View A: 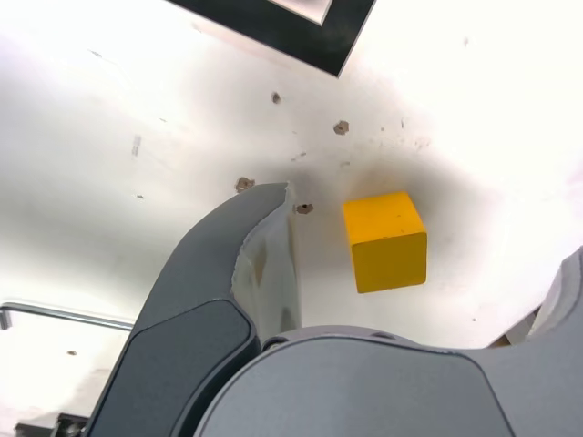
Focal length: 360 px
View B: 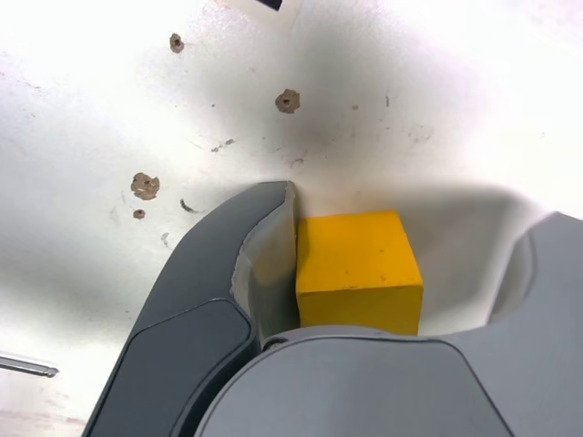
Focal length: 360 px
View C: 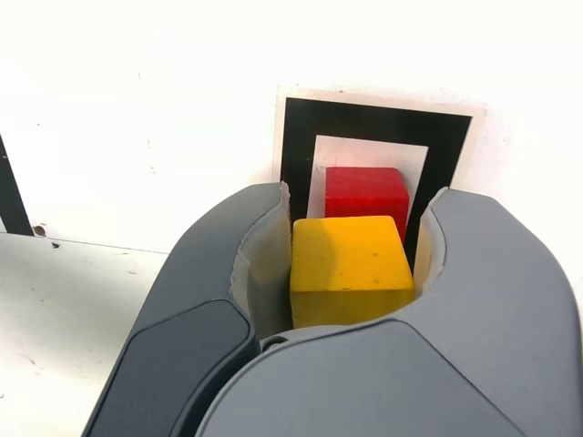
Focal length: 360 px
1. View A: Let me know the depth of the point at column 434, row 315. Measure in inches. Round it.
It's roughly 11 in from the lens.
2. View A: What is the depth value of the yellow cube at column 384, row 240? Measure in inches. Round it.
Approximately 7 in.
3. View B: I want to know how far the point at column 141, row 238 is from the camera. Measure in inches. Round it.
Its depth is about 6 in.
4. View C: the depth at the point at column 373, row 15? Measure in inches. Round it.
It's roughly 7 in from the lens.
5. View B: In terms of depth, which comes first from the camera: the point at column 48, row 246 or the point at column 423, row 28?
I'd say the point at column 423, row 28.
